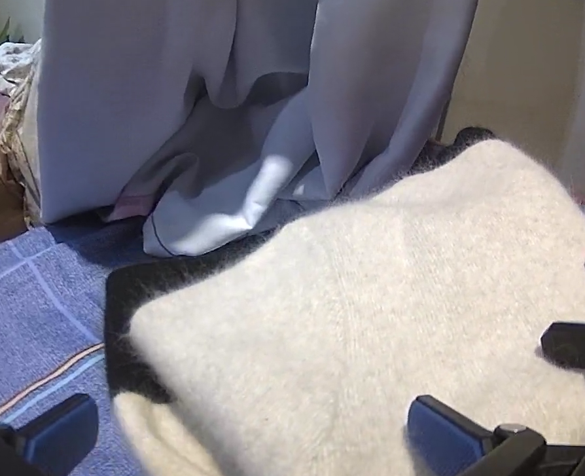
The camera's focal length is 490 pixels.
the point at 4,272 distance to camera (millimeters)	385
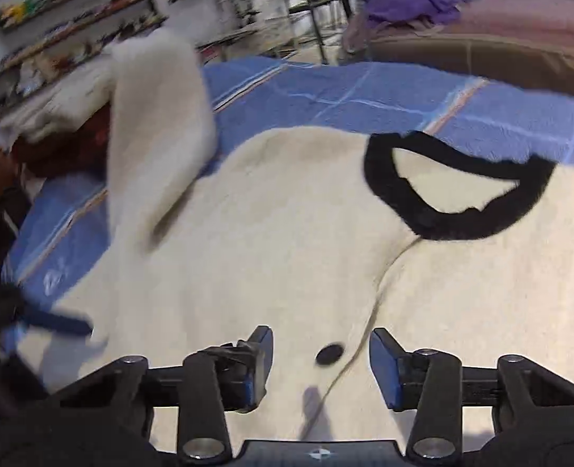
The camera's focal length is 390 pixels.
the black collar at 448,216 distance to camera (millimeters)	302
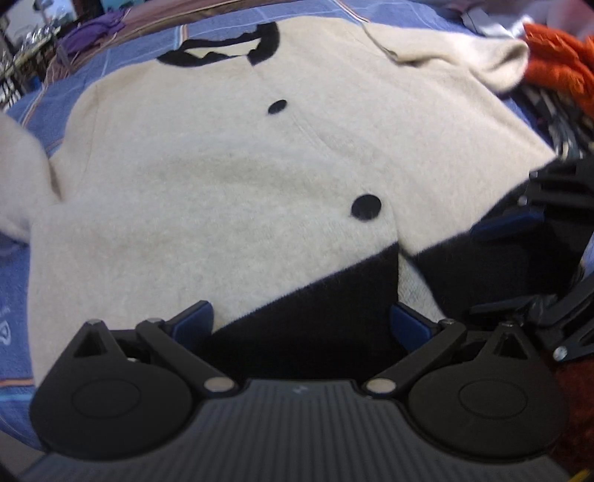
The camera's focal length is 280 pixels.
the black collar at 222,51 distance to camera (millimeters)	279
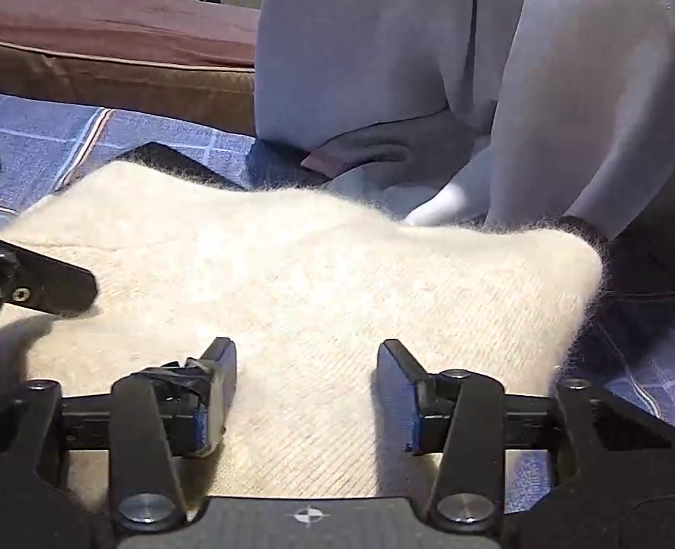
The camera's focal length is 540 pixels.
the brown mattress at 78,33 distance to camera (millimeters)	938
